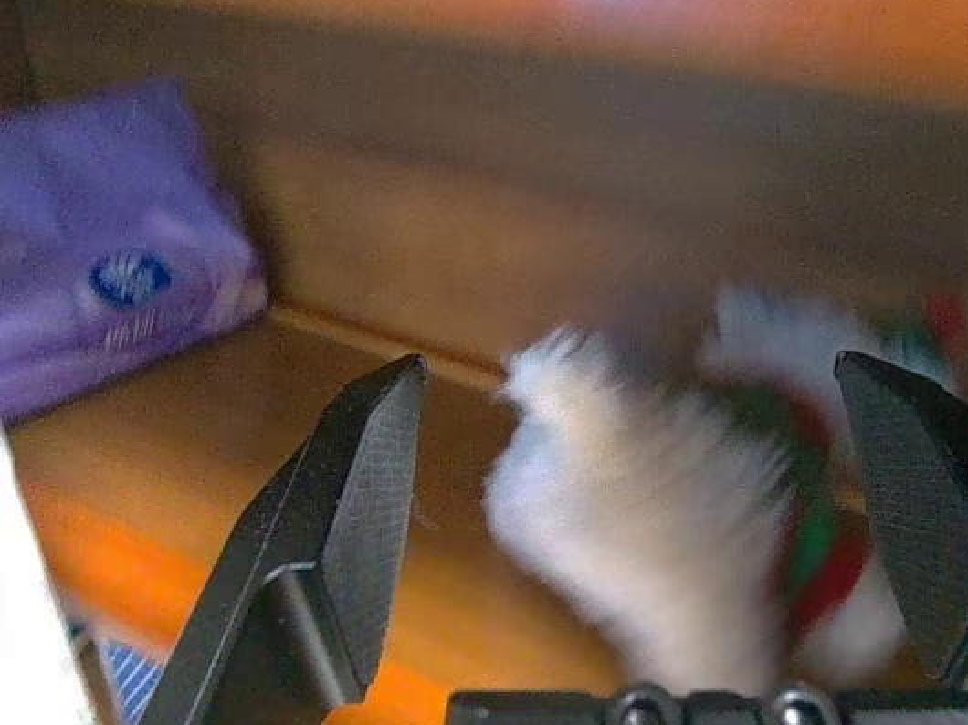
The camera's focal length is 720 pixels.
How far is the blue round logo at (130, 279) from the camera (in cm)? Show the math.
Physical size ≈ 2.1 cm
Opposite edges: (128, 253), (134, 306)
Apparent size = √((134 - 128)² + (306 - 253)²) = 53 px
Depth = focal length · physical size / apparent size = 720 · 2.1 / 53 = 28.5 cm
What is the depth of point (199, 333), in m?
0.314
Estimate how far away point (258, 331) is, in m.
0.338
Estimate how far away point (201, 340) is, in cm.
31.8
